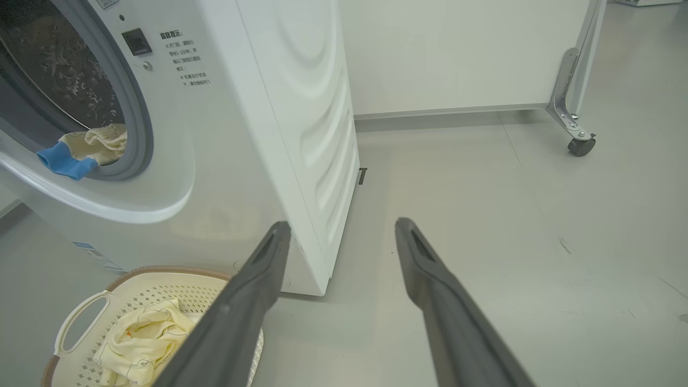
Query: Depth of the caster wheel seen at (581, 146) from the viewer in millimeters? Roughly is fine. Format: JSON
Result: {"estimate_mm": 697}
Query: which is nearer, point (625, 147) or point (324, 280)
Format: JSON
Result: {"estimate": "point (324, 280)"}
Query: Of point (577, 178) and point (271, 148), which has the smaller depth? Format: JSON
Result: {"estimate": "point (271, 148)"}
Query: Between point (163, 306) and the caster wheel seen at (581, 146), what's the distance in millimeters? Roughly is fine. Format: JSON
Result: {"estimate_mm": 1074}
Query: I'm trying to tell which is farther from the camera, point (294, 175) or point (163, 306). Format: JSON
Result: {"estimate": "point (163, 306)"}
